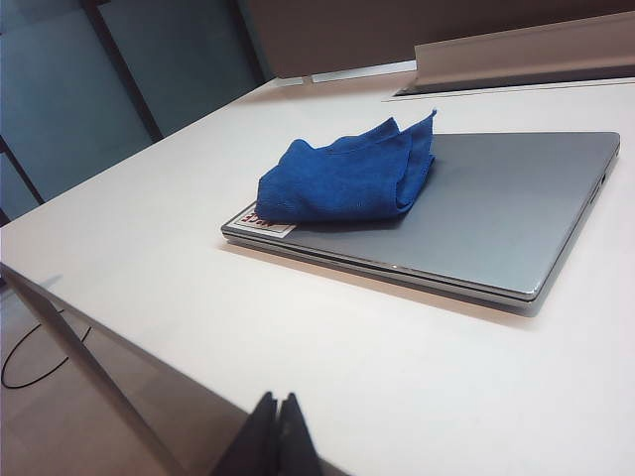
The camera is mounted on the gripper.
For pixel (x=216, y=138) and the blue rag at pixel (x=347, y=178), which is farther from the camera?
pixel (x=216, y=138)

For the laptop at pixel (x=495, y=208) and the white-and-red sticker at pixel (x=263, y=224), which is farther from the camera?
white-and-red sticker

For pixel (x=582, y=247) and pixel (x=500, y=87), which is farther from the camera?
pixel (x=500, y=87)

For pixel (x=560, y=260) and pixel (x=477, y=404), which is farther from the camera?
pixel (x=560, y=260)

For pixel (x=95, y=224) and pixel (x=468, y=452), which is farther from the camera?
pixel (x=95, y=224)

